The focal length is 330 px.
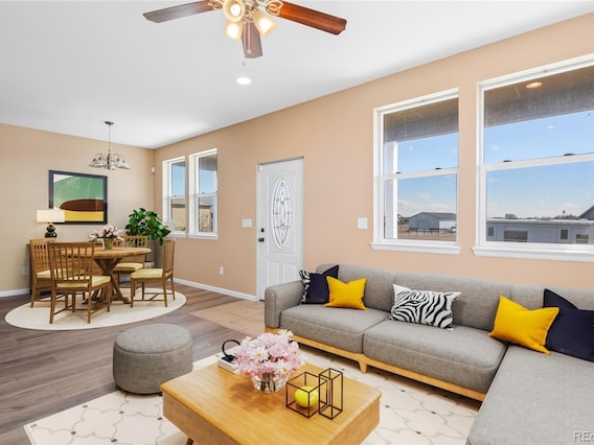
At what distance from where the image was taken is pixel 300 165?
4461 millimetres

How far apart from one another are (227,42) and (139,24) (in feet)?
2.29

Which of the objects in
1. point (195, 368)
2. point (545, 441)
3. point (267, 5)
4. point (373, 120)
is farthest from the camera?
point (373, 120)

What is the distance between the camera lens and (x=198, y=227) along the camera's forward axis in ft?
21.1

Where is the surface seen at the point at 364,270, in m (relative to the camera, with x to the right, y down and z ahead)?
(0.71, 0.50, 3.40)

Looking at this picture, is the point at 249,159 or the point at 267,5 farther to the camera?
the point at 249,159

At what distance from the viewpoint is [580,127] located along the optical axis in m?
2.57

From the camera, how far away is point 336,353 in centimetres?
282

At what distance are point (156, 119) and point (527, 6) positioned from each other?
4.78 meters

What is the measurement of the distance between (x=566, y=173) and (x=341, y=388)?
2.54 m

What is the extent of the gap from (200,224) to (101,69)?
3.32 m

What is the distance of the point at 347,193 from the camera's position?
12.8 feet

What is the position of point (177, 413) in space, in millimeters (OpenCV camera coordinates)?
(-597, 955, 1659)

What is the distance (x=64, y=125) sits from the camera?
5.52 meters

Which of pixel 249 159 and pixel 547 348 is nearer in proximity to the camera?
pixel 547 348

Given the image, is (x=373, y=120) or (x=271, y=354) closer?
(x=271, y=354)

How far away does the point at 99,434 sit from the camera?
77.4 inches

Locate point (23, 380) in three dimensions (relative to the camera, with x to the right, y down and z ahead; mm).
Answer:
(-2123, 1232, 2615)

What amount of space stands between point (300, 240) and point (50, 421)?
3038mm

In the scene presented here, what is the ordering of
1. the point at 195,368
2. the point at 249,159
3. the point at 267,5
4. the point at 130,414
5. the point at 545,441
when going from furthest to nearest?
the point at 249,159 → the point at 195,368 → the point at 130,414 → the point at 267,5 → the point at 545,441

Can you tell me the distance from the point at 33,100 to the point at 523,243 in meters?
5.91

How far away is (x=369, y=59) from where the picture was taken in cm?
318

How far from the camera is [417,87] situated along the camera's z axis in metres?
3.33
